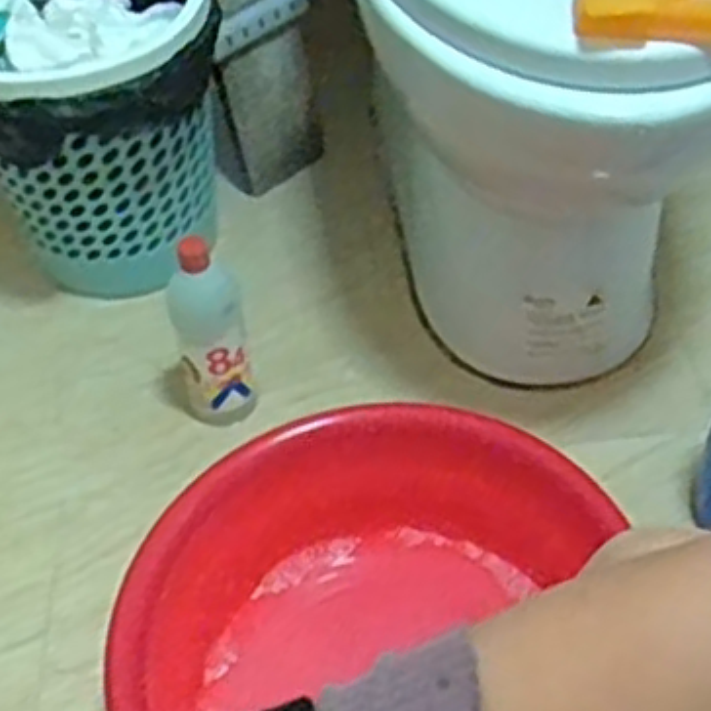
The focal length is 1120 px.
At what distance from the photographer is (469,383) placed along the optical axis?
1.062 metres

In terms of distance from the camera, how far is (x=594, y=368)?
105.1 cm

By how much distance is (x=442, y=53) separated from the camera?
753 millimetres

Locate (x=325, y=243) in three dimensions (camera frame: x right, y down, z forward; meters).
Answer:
(-0.032, -0.121, 1.201)

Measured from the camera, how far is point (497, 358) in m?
1.044

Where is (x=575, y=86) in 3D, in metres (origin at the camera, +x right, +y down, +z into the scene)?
(0.143, -0.175, 0.711)

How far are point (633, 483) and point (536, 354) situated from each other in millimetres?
156

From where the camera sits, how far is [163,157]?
1.042 metres

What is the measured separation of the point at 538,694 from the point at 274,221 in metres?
0.924

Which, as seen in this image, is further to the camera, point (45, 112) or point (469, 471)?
point (45, 112)

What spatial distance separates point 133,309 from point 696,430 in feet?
1.843

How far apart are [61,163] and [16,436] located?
25.2 cm

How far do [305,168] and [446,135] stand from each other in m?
0.430

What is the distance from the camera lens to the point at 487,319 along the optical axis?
102.0 cm

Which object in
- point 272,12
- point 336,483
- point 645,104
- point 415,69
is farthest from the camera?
point 272,12

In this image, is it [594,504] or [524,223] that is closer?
[594,504]

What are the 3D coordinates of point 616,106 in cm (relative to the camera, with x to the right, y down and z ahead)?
(17.0, -16.3, 71.0)

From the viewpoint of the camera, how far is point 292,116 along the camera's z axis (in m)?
1.233

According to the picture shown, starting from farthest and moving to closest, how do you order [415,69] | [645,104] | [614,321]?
[614,321], [415,69], [645,104]

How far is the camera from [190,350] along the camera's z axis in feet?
3.215

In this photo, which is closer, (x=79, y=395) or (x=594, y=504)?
(x=594, y=504)

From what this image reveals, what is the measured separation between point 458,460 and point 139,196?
0.411m

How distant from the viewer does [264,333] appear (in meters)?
1.107
